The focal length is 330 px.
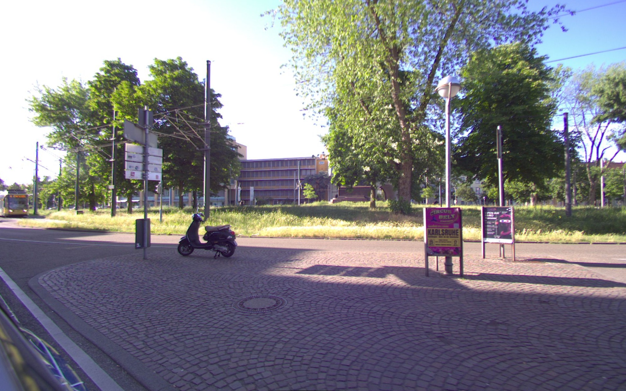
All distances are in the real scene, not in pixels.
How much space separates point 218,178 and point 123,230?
394 inches

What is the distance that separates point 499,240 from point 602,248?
256 inches

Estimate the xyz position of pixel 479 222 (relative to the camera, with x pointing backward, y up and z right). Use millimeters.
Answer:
(-17981, -1512, 9448)

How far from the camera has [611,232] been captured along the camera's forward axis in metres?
16.6

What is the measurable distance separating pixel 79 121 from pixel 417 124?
124 feet

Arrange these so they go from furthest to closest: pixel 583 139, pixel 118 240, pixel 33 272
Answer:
pixel 583 139
pixel 118 240
pixel 33 272

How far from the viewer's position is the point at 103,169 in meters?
31.9

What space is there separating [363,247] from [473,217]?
1356 cm

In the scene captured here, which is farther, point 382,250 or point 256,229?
point 256,229

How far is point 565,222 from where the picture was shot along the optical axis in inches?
695

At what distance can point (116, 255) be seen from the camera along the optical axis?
9786mm

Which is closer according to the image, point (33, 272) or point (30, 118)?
point (33, 272)

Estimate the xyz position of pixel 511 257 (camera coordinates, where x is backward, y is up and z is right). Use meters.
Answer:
(-8.09, -1.54, 5.06)

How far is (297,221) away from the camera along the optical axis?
20345 mm

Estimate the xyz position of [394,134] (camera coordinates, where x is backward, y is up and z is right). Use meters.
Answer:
(-20.98, 3.73, 5.53)

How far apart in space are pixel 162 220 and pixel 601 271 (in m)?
24.4

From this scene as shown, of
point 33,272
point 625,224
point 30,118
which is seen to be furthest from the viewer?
point 30,118

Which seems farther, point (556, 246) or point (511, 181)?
point (511, 181)

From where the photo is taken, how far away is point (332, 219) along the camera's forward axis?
2210 centimetres

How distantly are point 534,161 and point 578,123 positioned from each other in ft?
135

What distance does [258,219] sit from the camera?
21587mm

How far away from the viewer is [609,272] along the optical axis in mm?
6457

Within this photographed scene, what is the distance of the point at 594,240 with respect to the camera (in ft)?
43.3
